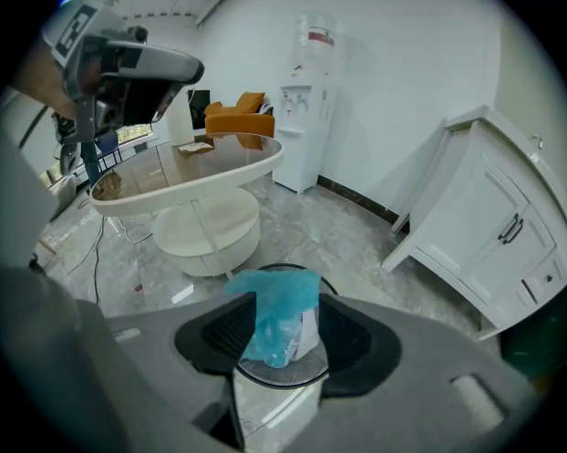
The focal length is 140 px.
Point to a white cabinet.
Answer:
(490, 231)

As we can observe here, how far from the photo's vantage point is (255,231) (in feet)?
1.733

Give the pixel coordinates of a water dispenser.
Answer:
(303, 114)

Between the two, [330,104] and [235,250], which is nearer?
[235,250]

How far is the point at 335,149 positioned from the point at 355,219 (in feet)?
1.915

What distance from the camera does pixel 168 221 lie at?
1.501 feet

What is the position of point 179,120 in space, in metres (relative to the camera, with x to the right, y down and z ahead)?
(-0.363, -0.362, 0.336)

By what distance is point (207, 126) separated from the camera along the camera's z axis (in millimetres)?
887

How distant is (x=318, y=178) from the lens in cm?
121.9

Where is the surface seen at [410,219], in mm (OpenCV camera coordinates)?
(764, -41, 646)

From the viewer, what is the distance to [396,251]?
54.4 centimetres

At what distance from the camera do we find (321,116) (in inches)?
30.08

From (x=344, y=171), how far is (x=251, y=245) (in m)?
0.957

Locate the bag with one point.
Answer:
(274, 318)

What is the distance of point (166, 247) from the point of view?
1.213ft

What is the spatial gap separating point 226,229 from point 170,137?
0.401 meters

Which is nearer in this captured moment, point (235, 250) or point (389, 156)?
point (235, 250)

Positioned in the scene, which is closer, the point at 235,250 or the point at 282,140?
the point at 235,250

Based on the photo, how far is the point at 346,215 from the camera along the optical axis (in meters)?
0.944

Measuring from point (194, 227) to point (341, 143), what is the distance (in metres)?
1.114
